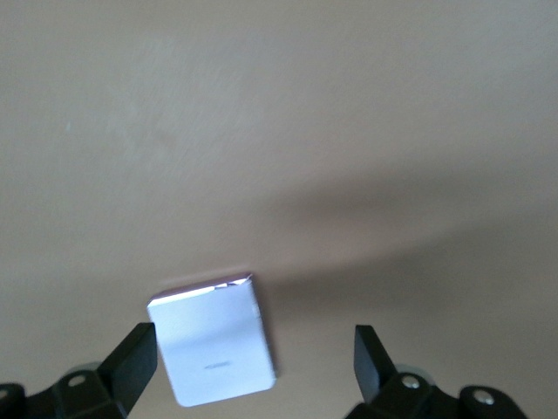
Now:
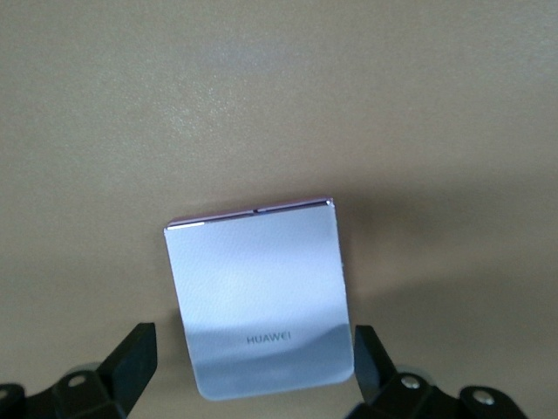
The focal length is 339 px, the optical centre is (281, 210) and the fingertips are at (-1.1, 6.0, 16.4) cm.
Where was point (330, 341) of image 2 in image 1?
[257, 365]
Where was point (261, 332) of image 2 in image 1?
[212, 361]
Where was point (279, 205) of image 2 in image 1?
[223, 283]
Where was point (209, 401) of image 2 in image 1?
[186, 407]
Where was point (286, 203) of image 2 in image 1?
[227, 280]
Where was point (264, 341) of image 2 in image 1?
[215, 367]
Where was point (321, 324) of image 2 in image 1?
[250, 355]
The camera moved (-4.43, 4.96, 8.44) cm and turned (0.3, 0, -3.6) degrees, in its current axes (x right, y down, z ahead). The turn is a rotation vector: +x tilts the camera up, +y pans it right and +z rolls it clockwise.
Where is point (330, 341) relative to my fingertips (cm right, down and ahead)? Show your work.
Match in image 1: (257, 365)
Lens distortion: small
Without the rotation = (257, 365) rotated by (-0.3, 0, 3.6) degrees = (247, 365)
Shift in x = 247 − 330 = -83 px
Pixels from centre = 247 − 281 = -34 px
Depth = (focal length × move right − pixels from centre × move ahead) ÷ shift = (339 × (-4.43) − (-34) × 8.44) ÷ (-83) = (-1501.77 − (-286.96)) ÷ (-83) = -1214.81 ÷ (-83) = 14.6 cm
Right of the camera = (x − centre x) × depth ÷ focal length = (330 − 281) × 14.6 ÷ 339 = 2.1 cm
Down from the camera = (y − centre y) × depth ÷ focal length = (341 − 210) × 14.6 ÷ 339 = 5.6 cm
Offset = (right, down, depth) − fingertips = (2.1, 5.6, 14.6) − (-1.1, 6.0, 16.4) = (3.2, -0.4, -1.8) cm
If I closed now, would that point be between the fingertips? maybe
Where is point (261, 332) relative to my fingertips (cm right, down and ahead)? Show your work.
Match in image 1: (212, 361)
Lens distortion: small
Without the rotation = (212, 361) rotated by (-0.3, 0, 3.6) degrees = (202, 358)
Shift in x = 202 − 261 = -59 px
Pixels from centre = 202 − 281 = -79 px
Depth = (focal length × move right − pixels from centre × move ahead) ÷ shift = (339 × (-4.43) − (-79) × 8.44) ÷ (-59) = (-1501.77 − (-666.76)) ÷ (-59) = -835.01 ÷ (-59) = 14.2 cm
Right of the camera = (x − centre x) × depth ÷ focal length = (261 − 281) × 14.2 ÷ 339 = -0.8 cm
Down from the camera = (y − centre y) × depth ÷ focal length = (332 − 210) × 14.2 ÷ 339 = 5.1 cm
Offset = (right, down, depth) − fingertips = (-0.8, 5.1, 14.2) − (-1.1, 6.0, 16.4) = (0.3, -0.9, -2.2) cm
If I closed now, would that point be between the fingertips? maybe
